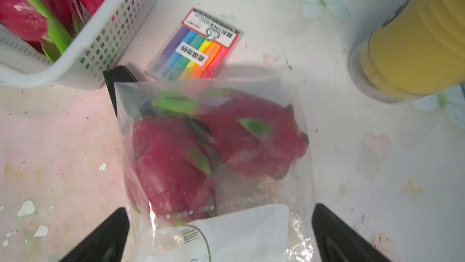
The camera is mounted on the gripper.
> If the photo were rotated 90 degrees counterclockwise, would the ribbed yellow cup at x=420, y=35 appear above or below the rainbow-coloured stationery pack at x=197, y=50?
Above
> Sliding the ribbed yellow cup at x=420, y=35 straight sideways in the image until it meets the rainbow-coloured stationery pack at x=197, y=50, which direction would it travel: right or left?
Left
